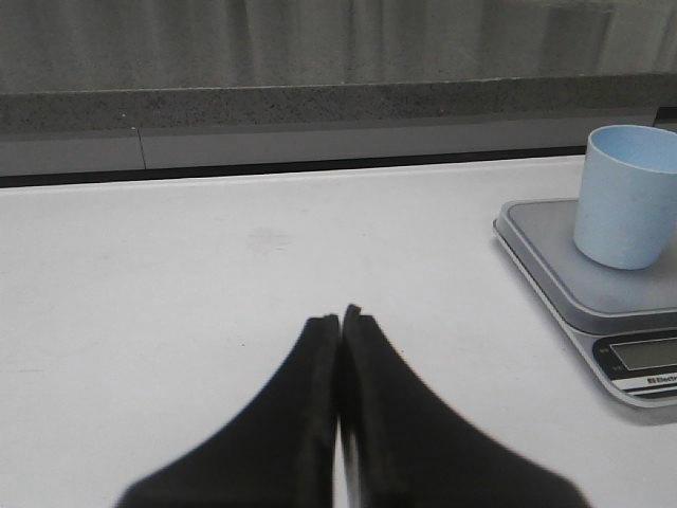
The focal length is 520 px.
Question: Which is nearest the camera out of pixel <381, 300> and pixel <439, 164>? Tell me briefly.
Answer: Pixel <381, 300>, it seems.

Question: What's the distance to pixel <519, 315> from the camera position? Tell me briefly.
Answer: The depth is 15.0 inches.

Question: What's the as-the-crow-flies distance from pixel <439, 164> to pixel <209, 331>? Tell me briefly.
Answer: Around 13.3 inches.

